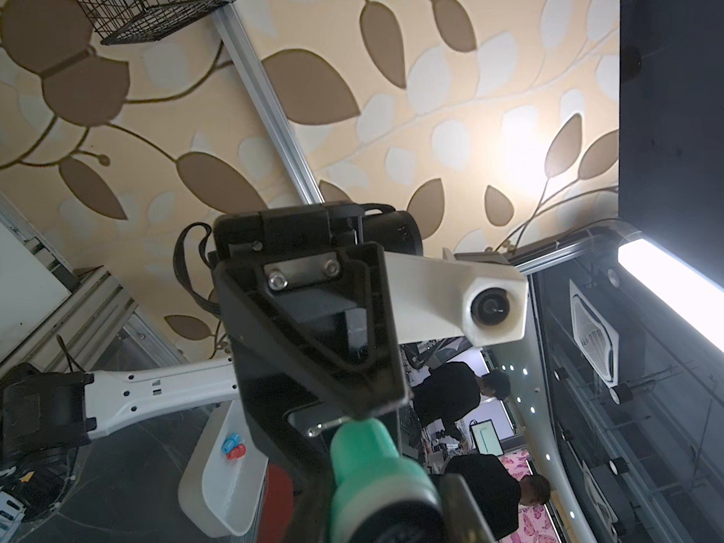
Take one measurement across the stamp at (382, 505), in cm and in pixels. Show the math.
Physical span ≈ 2.2 cm
Edges: (331, 505), (441, 507)
Apparent span = √((441 − 331)² + (507 − 505)²) = 110 px
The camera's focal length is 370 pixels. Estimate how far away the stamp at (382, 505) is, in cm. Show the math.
Distance from the camera = focal length × physical span ÷ apparent span = 370 × 2.2 ÷ 110 = 7.4 cm
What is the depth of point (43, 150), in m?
0.557
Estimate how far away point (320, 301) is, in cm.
14.4
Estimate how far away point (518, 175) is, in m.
0.636
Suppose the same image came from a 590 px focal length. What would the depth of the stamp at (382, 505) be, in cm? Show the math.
Distance from the camera = focal length × physical span ÷ apparent span = 590 × 2.2 ÷ 110 = 11.8 cm
